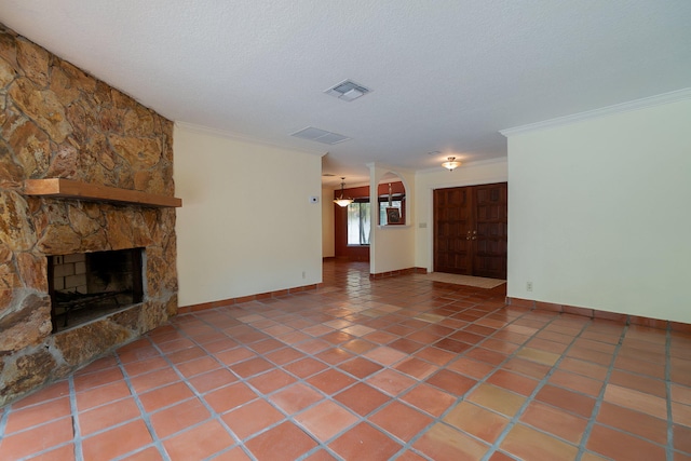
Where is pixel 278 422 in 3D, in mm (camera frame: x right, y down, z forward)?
(-401, 1143, 1734)

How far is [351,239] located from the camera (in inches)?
384

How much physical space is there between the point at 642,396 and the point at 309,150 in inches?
191

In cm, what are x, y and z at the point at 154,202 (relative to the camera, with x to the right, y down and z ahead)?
(-193, -28, 296)

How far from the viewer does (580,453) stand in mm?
1485

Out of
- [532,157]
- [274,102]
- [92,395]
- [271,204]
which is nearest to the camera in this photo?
[92,395]

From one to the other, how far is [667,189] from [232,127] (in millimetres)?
5194

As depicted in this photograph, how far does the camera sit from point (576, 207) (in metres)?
3.73

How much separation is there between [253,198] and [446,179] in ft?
14.7

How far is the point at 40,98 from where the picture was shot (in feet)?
7.25

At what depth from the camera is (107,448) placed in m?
1.53

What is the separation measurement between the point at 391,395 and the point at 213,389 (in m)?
1.27

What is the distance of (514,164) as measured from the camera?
4191mm

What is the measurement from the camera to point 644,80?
8.99 feet

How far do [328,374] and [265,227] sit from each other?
2935 mm

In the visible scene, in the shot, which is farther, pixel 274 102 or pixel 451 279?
pixel 451 279

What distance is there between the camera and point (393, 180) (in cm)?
827

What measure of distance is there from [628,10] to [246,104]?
3.16m

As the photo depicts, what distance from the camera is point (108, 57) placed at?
2.31 meters

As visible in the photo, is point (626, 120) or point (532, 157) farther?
point (532, 157)

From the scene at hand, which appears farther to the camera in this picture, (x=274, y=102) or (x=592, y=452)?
(x=274, y=102)

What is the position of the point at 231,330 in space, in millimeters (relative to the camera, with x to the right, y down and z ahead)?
(-1268, 1118, 3248)

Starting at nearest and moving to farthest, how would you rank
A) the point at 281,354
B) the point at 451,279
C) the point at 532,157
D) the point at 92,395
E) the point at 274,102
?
the point at 92,395
the point at 281,354
the point at 274,102
the point at 532,157
the point at 451,279
